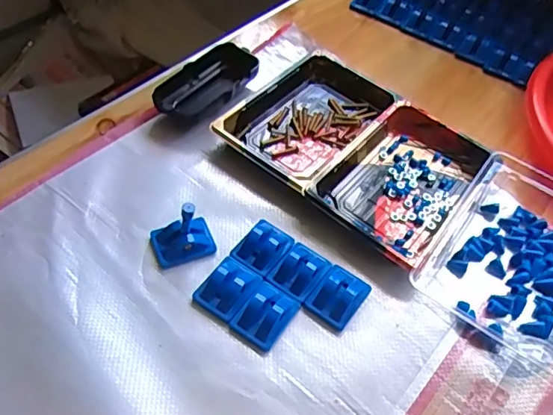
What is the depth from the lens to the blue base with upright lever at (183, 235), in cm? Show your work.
Edge pixels: (152, 249), (207, 226)
Actual size across the line of sight ≈ 4.5 cm
Size in pixels = √((207 − 152)² + (249 − 226)²) = 60 px
Focal length ≈ 530 px
Depth = focal length × actual size / size in pixels = 530 × 4.5 / 60 = 39.8 cm
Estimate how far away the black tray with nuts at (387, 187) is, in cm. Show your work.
Edge pixels: (442, 123), (361, 233)
Actual size across the line of sight ≈ 11.8 cm
Size in pixels = √((442 − 361)² + (233 − 123)²) = 137 px
Depth = focal length × actual size / size in pixels = 530 × 11.8 / 137 = 45.6 cm
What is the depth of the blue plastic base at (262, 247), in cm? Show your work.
Edge pixels: (279, 229), (247, 266)
Actual size across the line of sight ≈ 3.8 cm
Size in pixels = √((279 − 247)² + (266 − 229)²) = 49 px
Depth = focal length × actual size / size in pixels = 530 × 3.8 / 49 = 41.1 cm
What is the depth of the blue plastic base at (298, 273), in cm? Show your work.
Edge pixels: (314, 251), (283, 291)
Actual size across the line of sight ≈ 3.8 cm
Size in pixels = √((314 − 283)² + (291 − 251)²) = 51 px
Depth = focal length × actual size / size in pixels = 530 × 3.8 / 51 = 39.5 cm
